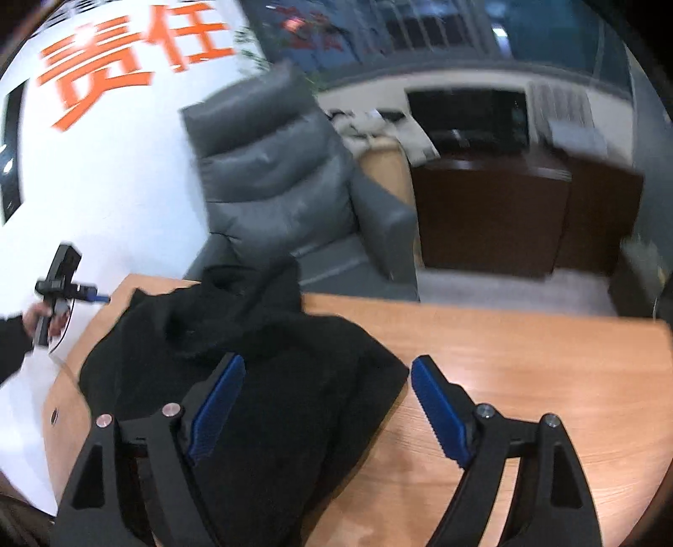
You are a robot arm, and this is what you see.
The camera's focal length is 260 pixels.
### From where this photo was taken, how far away is the grey armchair located at 278,168? Roughly is fine.
Approximately 0.85 meters.

### What distance is the spot at pixel 422,240 from the camera at? Roughly is fine.
Approximately 1.08 meters.

### Is the spot at pixel 402,498 in excess of 0.07 meters from the lens? Reply YES or NO.
YES.

